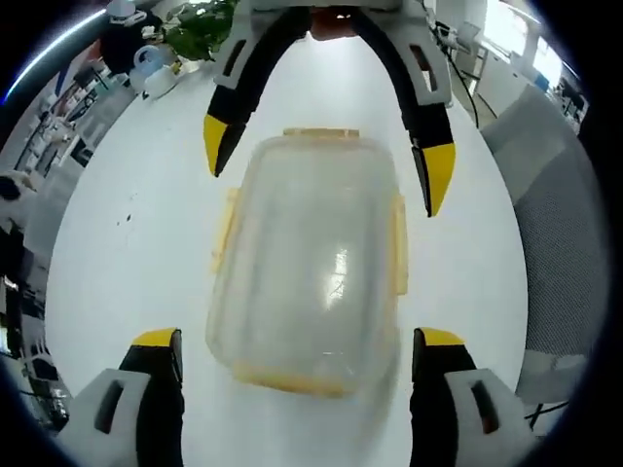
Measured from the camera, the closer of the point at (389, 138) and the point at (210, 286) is the point at (210, 286).
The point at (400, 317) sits 6.2 in from the camera.
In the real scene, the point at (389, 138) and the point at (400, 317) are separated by 8.5 in, point to point.
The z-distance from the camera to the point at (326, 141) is 9.5 in.
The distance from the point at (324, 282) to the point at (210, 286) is 4.5 in.
